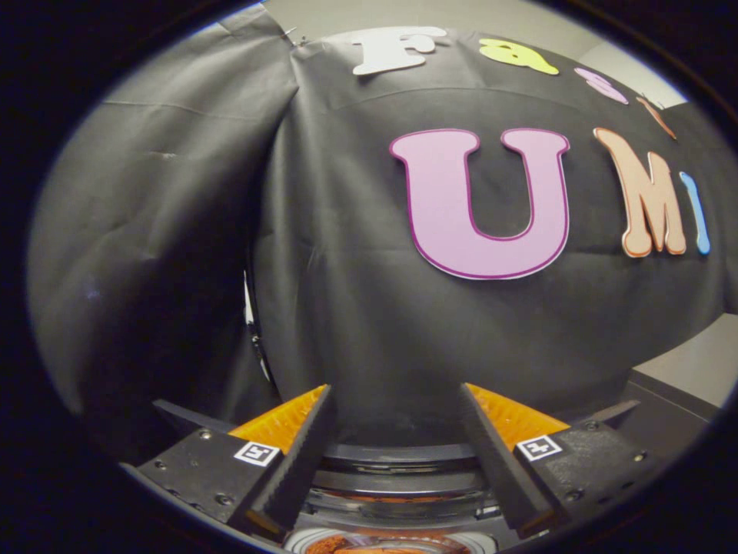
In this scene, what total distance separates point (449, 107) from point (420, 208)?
0.232m

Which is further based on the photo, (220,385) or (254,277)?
(254,277)

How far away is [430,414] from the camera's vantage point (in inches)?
14.11

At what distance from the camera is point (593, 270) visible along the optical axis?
281 millimetres

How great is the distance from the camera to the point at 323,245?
37.3cm

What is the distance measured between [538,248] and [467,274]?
121 mm

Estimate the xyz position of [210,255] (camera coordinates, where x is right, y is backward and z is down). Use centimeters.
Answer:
(-20.2, -27.2, -3.3)

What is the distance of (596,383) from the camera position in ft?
0.884

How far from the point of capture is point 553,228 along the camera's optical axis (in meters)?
0.299

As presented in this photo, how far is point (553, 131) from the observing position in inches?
11.00

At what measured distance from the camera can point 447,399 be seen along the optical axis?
0.352 m

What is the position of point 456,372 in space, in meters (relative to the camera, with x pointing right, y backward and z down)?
(0.132, -0.347, 0.169)

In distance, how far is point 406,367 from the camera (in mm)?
366

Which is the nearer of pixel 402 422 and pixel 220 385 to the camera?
pixel 220 385

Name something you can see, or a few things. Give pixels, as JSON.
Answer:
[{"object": "dark ledge", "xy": [672, 404]}, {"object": "washing machine", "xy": [395, 492]}]

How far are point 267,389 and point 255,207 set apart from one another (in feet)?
1.070

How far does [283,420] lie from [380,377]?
0.305 m
